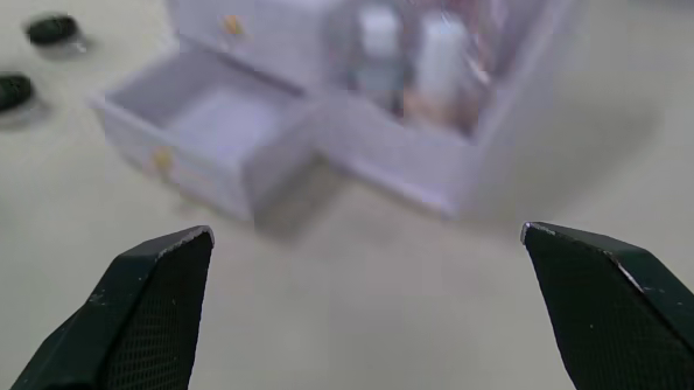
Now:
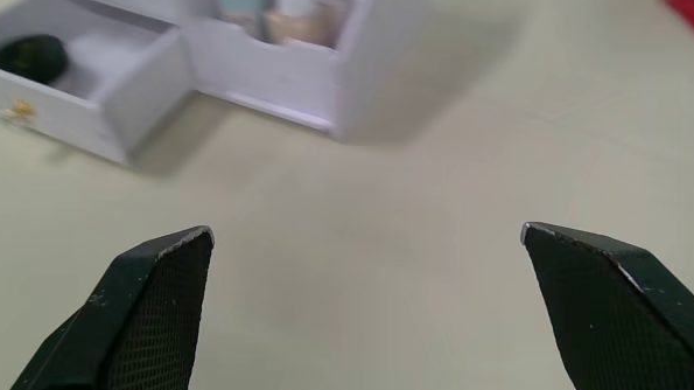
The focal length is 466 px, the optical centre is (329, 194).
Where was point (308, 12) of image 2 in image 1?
[445, 97]
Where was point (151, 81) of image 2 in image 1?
[283, 146]
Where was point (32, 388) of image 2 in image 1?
on the gripper
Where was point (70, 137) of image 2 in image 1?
[200, 188]
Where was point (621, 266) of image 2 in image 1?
on the gripper
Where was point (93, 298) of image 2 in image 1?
on the gripper
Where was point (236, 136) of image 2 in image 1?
[353, 205]
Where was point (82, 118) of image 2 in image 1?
[217, 175]
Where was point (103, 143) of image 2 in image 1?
[230, 199]
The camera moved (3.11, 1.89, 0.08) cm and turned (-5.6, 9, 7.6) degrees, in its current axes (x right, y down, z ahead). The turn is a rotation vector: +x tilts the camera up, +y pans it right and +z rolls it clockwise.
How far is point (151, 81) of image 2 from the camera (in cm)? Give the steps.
In image 1: (283, 146)
Lens distortion: small
Without the rotation = (283, 146) rotated by (5.6, -9, -7.6) degrees = (197, 109)
Parallax in x = 197 - 151 = 46 px
Pixels from centre = 197 - 329 = -132 px
Depth = (focal length × move right - pixels from centre × move ahead) / parallax = (466 × 3.11 - (-132) × 0.08) / 46 = (1449.26 - (-10.56)) / 46 = 1459.82 / 46 = 31.7 cm
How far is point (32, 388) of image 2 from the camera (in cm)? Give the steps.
In image 1: it moves with the camera, so can't triangulate
Estimated depth ≈ 5.5 cm
